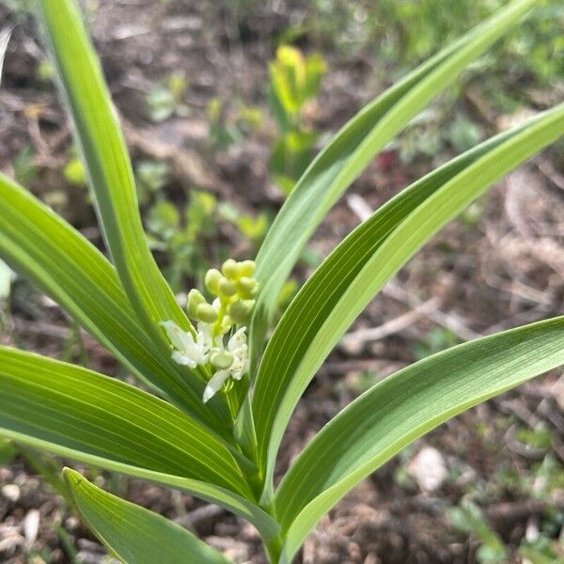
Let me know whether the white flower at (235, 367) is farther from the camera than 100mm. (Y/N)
Y

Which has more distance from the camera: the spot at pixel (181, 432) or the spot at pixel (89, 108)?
spot at pixel (181, 432)

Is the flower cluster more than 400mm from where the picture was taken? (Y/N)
N

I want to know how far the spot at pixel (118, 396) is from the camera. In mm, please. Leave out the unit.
210

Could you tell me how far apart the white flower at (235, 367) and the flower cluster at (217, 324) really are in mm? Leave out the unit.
9

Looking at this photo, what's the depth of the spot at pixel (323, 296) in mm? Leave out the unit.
226

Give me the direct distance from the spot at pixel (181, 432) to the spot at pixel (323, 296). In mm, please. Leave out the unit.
42

